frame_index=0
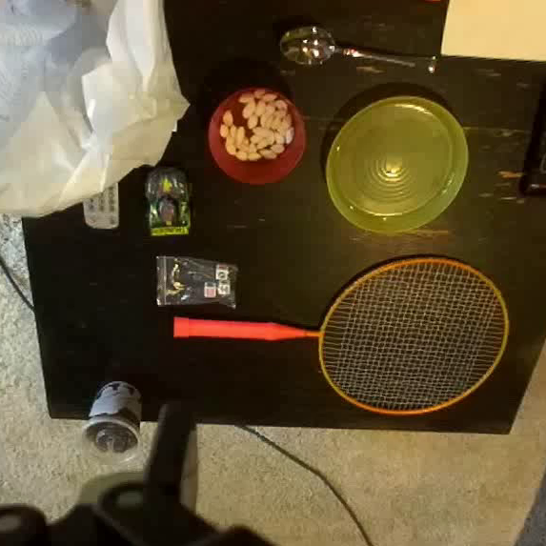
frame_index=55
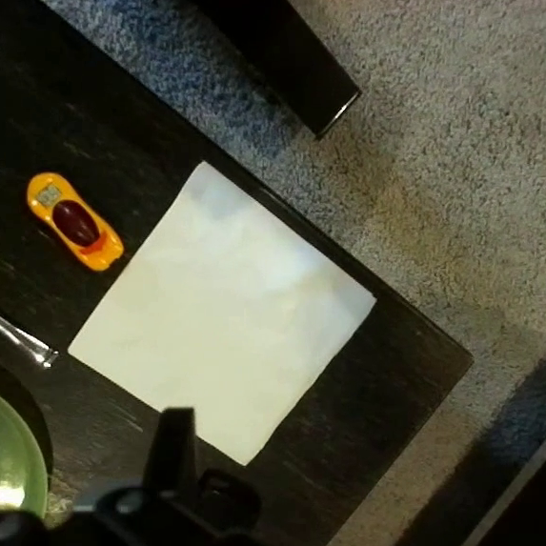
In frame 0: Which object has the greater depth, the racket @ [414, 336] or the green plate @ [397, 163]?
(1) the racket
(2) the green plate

(1) the racket

